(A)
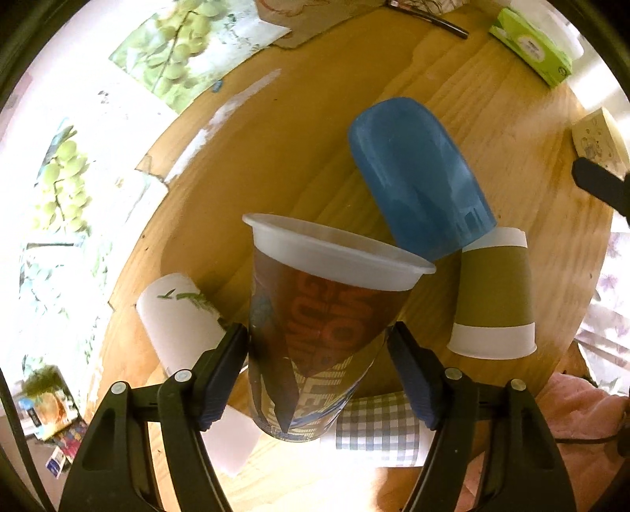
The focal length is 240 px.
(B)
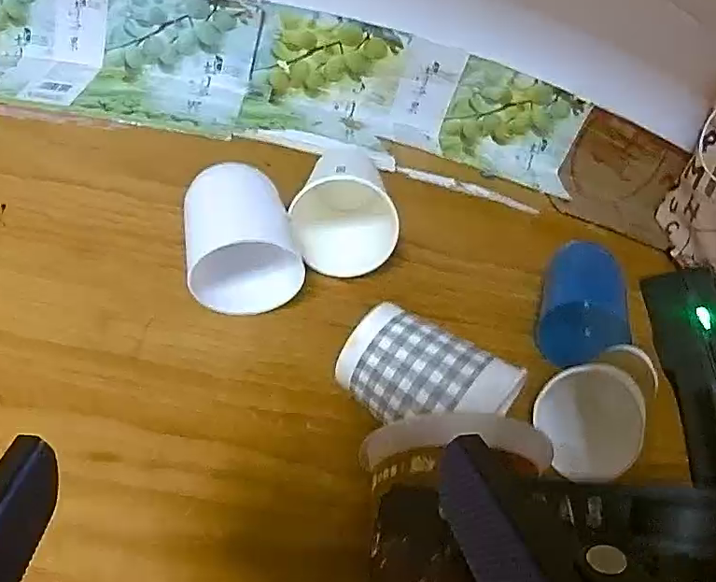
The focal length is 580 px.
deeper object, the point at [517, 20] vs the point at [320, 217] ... the point at [517, 20]
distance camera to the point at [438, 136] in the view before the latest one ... 118 mm
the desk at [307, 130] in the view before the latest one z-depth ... 179 mm
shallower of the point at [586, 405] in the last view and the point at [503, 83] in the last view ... the point at [586, 405] in the last view
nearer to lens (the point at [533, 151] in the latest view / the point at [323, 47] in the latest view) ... the point at [323, 47] in the latest view
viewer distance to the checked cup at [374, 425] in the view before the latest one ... 130 mm
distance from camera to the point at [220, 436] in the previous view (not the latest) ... 142 mm
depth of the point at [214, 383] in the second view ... 298 mm
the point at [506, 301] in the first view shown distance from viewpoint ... 113 mm
